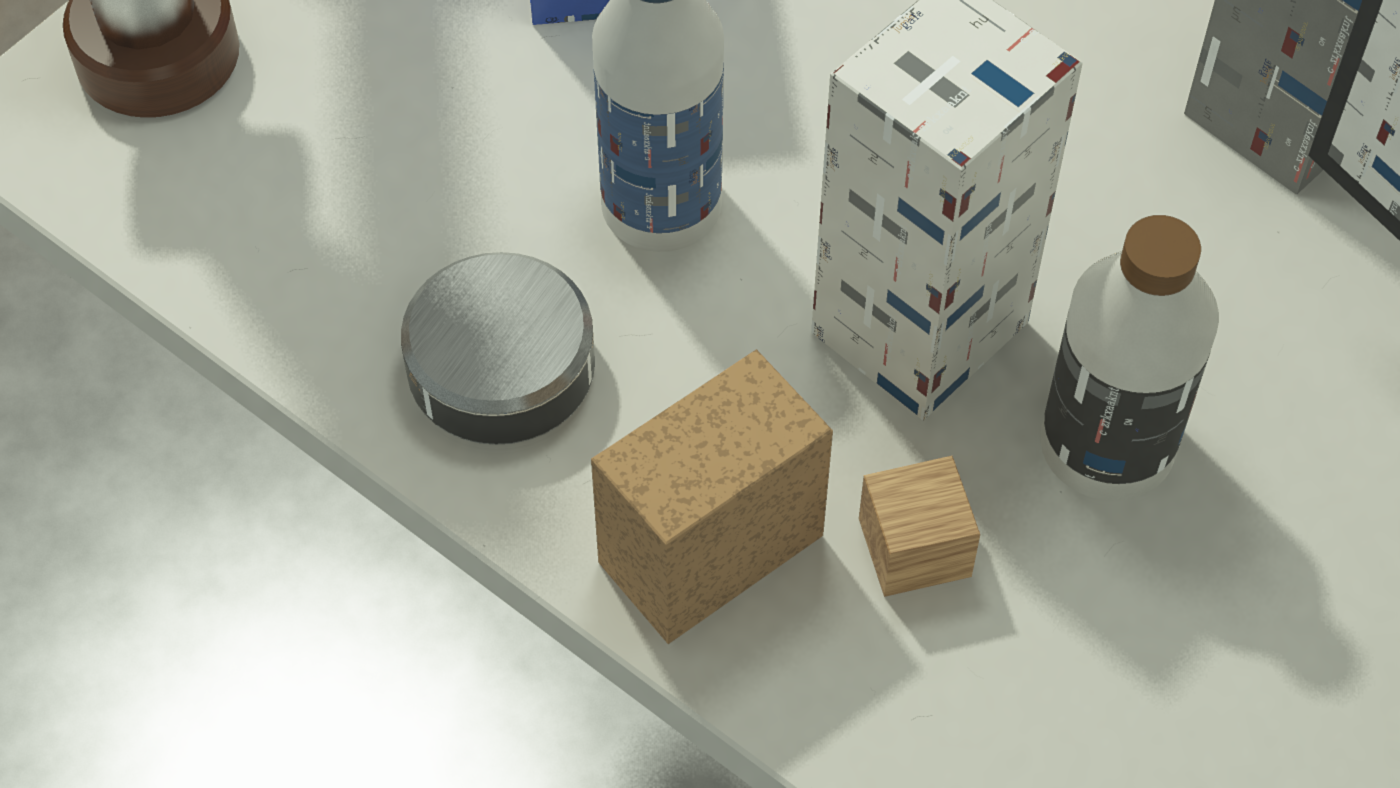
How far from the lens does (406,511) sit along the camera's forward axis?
109.4 cm

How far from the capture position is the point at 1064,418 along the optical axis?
105.6 centimetres

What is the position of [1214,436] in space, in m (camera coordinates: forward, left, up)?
(1.104, -0.229, -0.019)

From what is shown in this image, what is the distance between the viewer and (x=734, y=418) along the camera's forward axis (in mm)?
1002

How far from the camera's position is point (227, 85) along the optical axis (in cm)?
120.7

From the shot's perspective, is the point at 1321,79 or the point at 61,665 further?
the point at 61,665

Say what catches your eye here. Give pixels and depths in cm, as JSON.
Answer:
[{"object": "bottle", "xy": [1130, 363], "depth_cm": 99.6}, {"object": "can", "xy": [498, 348], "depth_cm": 108.6}]

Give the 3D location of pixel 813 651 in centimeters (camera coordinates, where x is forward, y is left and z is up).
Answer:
(104.8, -4.8, -10.9)

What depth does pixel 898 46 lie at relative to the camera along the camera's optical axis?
3.211 feet

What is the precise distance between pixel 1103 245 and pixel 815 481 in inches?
8.66

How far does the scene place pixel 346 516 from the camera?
2.05m

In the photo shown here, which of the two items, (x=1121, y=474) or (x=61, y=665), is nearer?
(x=1121, y=474)

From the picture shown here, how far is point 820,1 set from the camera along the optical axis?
1.24 m

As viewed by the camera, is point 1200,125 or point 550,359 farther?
point 1200,125

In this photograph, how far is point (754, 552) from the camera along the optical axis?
1.04 m

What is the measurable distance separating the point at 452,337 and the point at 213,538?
100.4 cm

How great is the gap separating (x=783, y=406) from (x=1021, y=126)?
14.8 centimetres

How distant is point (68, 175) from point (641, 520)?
37.3 cm
